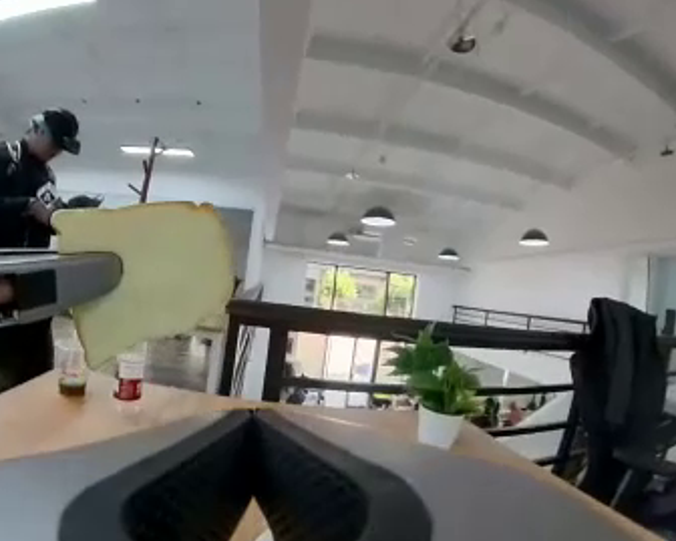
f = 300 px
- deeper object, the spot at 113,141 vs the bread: the spot at 113,141
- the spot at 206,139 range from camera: 16.6 ft
